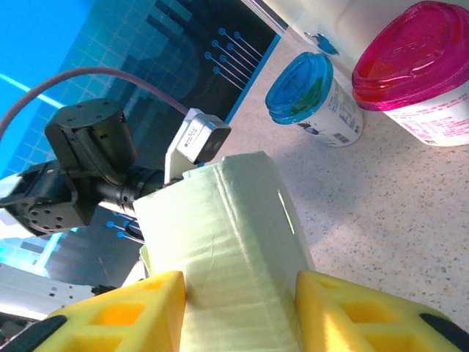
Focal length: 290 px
How big is the sideways gap from the hand to the blue-lidded cup located at (305,97), and which way, in mm?
=> Right: 77 mm
How big is the sideways gap from the hand to the pink-lidded cup located at (411,75), and which way, in mm?
=> Right: 129 mm
How much farther forward along the gripper's pointing direction is the blue-lidded cup located at (305,97) than the fingertips, in mm?
=> Approximately 267 mm
How far must I push the gripper forward so the fingertips line up with the pink-lidded cup located at (411,75), in mm?
=> Approximately 157 mm
Tell me the up/down offset of the pink-lidded cup located at (411,75) relative to the end effector's line of sight in the wrist image. [mm]
=> Up: 48 mm
